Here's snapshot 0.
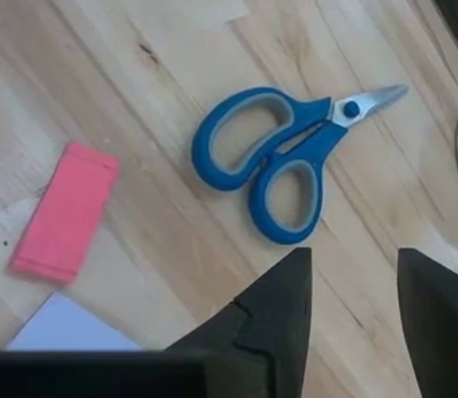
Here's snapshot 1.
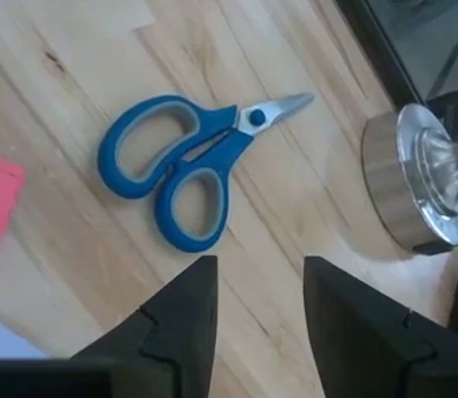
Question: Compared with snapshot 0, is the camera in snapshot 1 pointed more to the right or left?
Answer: right

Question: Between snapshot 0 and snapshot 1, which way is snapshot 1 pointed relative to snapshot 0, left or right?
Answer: right

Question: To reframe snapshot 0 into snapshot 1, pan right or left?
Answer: right

